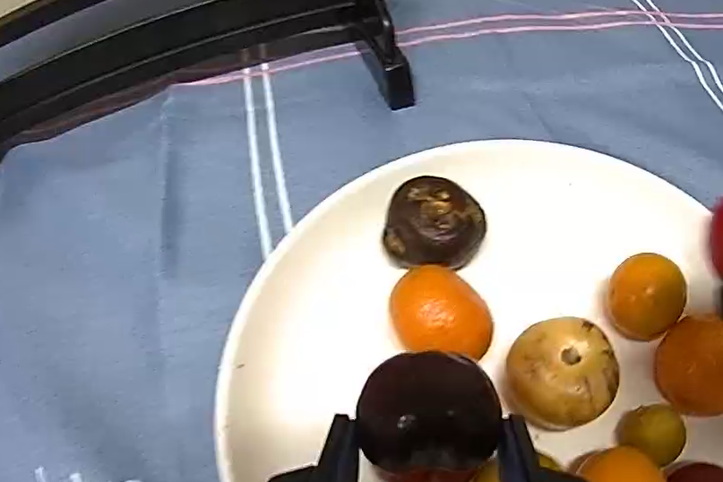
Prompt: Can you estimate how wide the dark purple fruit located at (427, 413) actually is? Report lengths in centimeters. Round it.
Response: 3 cm

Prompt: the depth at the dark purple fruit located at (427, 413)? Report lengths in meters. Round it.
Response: 0.11 m

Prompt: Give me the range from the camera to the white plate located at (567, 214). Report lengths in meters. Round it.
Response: 0.27 m

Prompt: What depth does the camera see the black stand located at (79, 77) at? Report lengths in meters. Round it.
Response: 0.30 m

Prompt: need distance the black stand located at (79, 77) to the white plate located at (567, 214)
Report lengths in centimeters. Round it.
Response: 32 cm

